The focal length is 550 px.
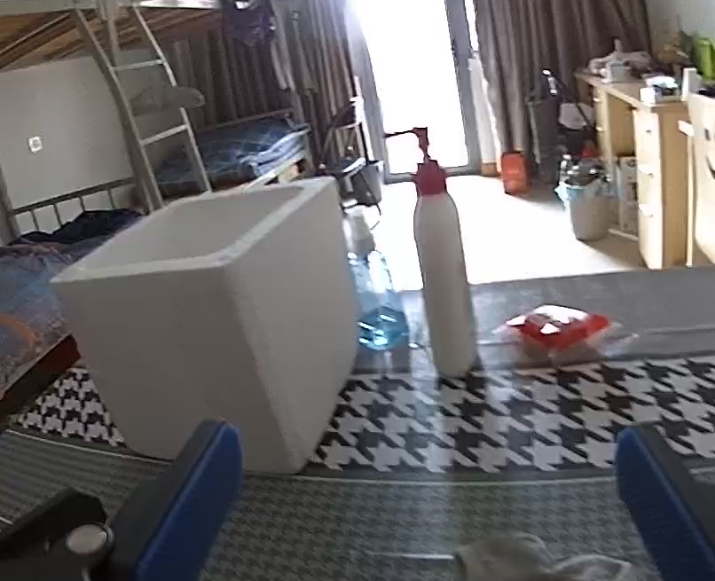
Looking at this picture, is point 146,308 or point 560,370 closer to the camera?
point 146,308

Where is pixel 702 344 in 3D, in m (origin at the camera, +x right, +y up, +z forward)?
(0.280, -0.046, 0.379)

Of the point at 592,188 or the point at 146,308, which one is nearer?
the point at 146,308

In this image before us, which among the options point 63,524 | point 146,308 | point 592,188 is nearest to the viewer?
point 63,524

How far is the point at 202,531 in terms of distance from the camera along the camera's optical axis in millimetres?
90

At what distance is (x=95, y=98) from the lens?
9.793 feet

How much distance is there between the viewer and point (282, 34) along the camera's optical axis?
3.339 metres

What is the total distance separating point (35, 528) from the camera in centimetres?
11.6

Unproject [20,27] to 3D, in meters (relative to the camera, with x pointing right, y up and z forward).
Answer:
(-1.303, 0.957, 1.581)

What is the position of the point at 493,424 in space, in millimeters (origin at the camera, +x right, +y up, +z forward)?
(94, -95, 366)

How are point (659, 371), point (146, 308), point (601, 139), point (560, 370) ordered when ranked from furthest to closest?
point (601, 139) > point (560, 370) > point (659, 371) > point (146, 308)

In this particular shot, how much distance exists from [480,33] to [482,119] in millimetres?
646

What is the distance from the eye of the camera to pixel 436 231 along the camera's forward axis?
1.271ft

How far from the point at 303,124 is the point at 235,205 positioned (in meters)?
3.460

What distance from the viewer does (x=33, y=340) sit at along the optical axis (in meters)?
1.274

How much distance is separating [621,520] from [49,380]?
2032 mm

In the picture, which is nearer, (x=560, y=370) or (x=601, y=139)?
(x=560, y=370)

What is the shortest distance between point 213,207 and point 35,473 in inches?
11.55

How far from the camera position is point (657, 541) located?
79 mm

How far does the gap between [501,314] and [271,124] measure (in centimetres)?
353.9

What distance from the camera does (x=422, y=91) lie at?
3.761 m

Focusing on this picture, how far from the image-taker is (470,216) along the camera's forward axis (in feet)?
10.031

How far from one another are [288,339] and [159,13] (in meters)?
2.569
